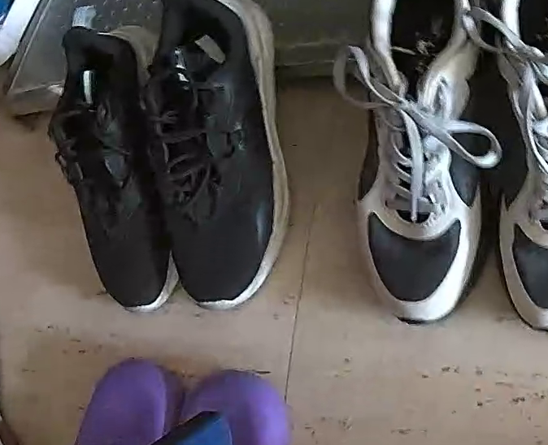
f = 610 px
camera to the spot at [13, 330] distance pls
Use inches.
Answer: 22.8
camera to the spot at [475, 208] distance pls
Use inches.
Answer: 14.7
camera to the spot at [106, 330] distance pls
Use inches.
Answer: 20.7
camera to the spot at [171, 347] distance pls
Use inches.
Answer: 19.2
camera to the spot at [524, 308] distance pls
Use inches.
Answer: 14.1
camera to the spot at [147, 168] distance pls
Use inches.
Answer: 18.5
